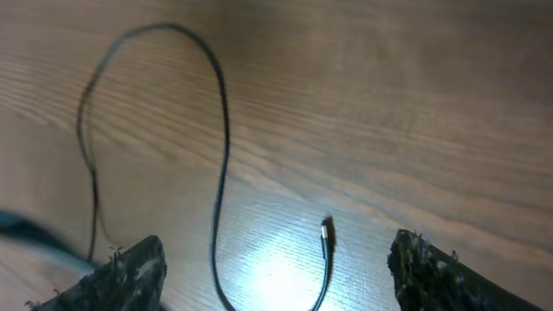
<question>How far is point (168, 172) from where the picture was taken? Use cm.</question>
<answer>36.4 centimeters</answer>
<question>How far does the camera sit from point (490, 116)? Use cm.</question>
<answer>25.5 centimeters</answer>
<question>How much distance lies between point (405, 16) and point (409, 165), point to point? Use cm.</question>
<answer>13.8 centimeters</answer>
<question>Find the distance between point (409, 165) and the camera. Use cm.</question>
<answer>27.6 centimeters</answer>
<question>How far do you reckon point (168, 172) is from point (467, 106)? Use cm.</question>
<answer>32.2 centimeters</answer>
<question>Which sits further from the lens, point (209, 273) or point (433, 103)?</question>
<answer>point (209, 273)</answer>
